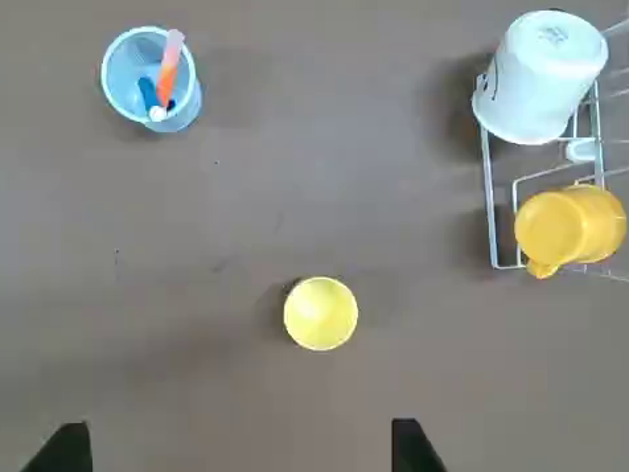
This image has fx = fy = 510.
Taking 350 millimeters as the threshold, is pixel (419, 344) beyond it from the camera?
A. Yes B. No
A
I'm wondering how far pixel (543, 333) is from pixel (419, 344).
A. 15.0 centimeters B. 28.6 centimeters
A
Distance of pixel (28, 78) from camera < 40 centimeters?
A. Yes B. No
B
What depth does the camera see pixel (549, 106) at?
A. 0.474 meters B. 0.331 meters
A
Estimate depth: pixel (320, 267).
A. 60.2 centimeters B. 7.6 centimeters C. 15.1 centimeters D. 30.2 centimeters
A
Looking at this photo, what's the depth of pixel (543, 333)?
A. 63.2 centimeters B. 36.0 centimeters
A
